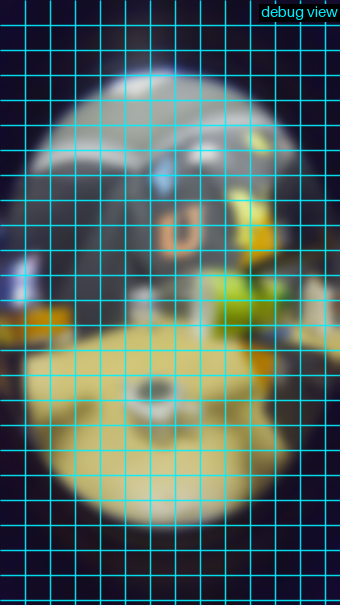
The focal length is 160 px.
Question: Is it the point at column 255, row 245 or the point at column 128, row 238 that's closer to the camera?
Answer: the point at column 255, row 245

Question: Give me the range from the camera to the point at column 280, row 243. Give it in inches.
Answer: around 2.4 inches

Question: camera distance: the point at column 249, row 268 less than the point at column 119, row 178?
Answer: yes

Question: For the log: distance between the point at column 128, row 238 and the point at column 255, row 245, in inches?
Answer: around 47.0 inches

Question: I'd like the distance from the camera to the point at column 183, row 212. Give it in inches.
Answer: around 30.0 inches

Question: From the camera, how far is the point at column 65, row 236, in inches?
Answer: around 33.6 inches

